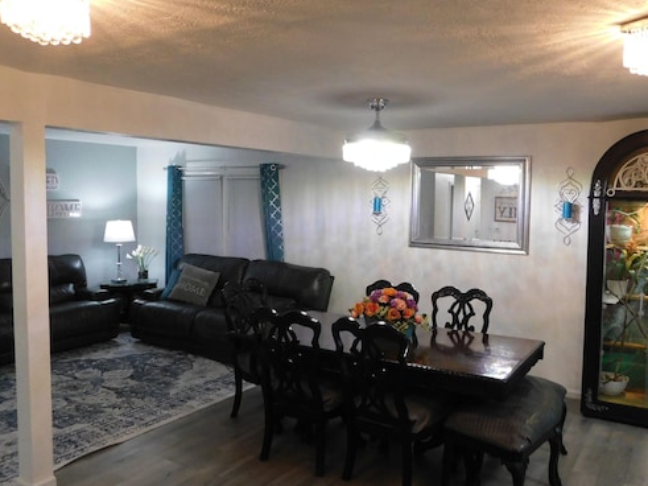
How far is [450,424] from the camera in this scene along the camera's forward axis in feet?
10.3

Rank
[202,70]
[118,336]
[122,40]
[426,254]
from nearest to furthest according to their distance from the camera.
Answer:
[122,40]
[202,70]
[426,254]
[118,336]

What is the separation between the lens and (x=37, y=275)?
3.18 metres

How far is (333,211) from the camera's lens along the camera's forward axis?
6.01 meters

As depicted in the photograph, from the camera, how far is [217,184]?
7.11 meters

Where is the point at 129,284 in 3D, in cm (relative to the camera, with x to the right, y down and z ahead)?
(-238, 51, 711)

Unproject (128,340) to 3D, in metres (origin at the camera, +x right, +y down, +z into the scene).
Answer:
(-2.22, 1.10, 6.60)

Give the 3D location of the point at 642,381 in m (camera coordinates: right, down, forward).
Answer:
(2.47, 1.07, 4.30)

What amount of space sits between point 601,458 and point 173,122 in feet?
11.8

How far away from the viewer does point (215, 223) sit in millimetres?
7176

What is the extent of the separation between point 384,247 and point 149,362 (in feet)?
8.50

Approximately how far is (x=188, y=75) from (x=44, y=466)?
2.34 m

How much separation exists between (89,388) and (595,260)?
14.1ft

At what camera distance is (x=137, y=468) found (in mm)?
3608

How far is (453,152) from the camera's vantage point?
16.7ft

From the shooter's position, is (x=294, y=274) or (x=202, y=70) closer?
(x=202, y=70)

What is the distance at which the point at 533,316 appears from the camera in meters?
4.80

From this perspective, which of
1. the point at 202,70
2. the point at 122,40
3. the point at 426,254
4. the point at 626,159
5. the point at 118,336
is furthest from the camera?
the point at 118,336

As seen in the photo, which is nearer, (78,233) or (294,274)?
(294,274)

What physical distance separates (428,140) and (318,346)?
8.43 ft

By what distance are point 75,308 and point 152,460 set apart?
294cm

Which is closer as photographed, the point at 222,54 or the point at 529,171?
the point at 222,54

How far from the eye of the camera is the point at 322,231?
6120mm
